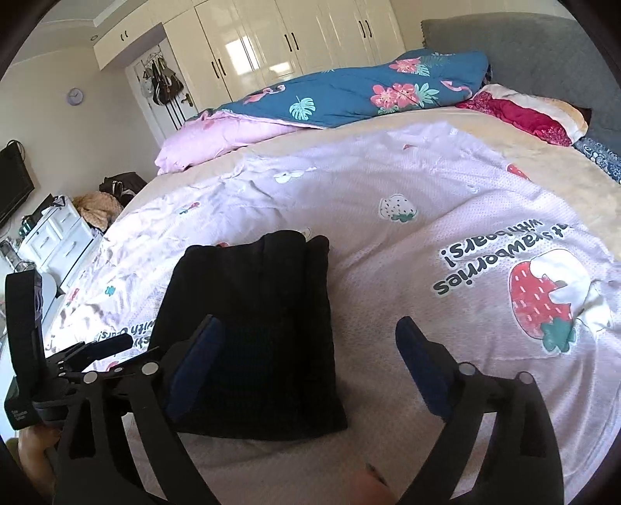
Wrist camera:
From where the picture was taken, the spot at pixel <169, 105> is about 231.1 centimetres away.
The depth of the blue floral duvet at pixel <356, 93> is 75.6 centimetres.
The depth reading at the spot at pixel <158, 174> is 127.6 centimetres.
